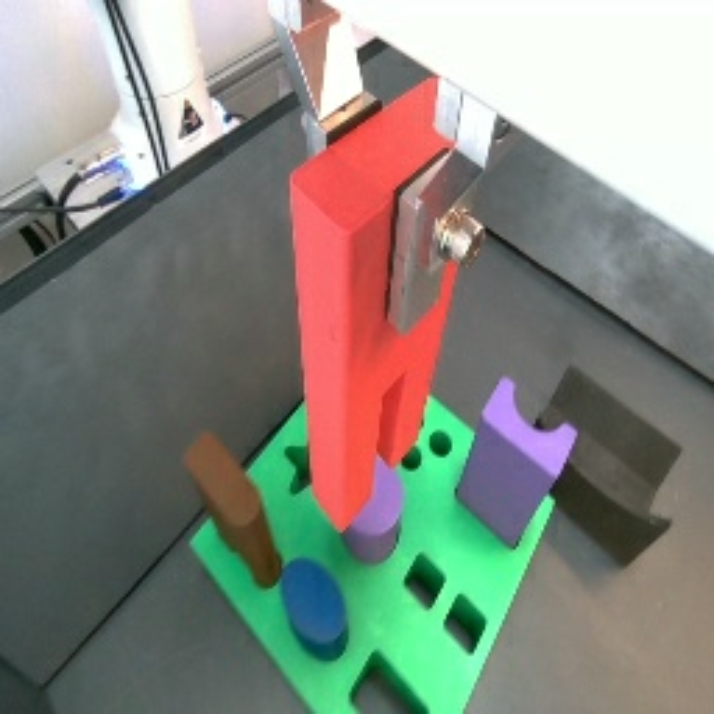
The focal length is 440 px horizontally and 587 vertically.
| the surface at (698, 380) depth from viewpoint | 20 in |
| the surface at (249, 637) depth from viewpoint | 15 in |
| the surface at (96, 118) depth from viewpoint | 32 in |
